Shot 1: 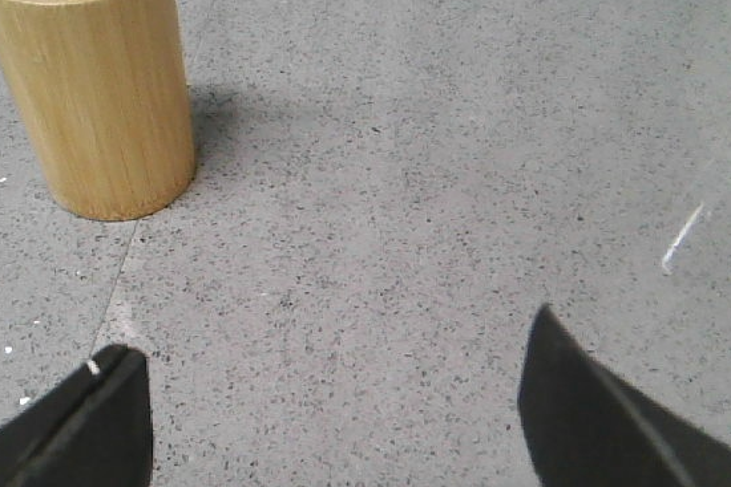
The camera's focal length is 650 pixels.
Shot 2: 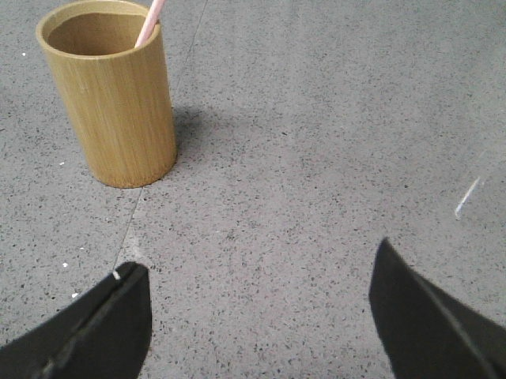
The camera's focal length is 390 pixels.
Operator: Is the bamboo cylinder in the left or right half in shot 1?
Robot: left
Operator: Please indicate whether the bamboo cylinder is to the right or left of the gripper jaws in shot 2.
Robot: left
